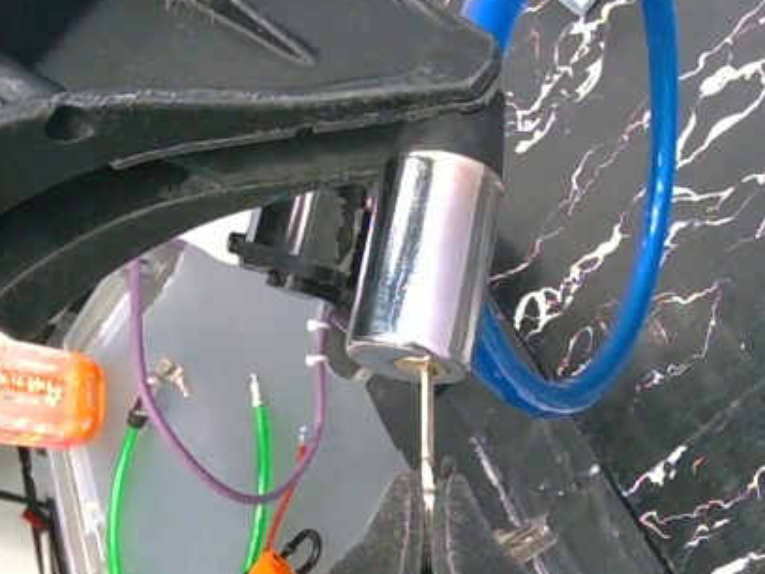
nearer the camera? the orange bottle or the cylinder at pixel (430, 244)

cylinder

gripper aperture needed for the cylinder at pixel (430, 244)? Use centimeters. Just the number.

2.4

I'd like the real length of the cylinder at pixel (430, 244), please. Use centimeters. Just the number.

4.4

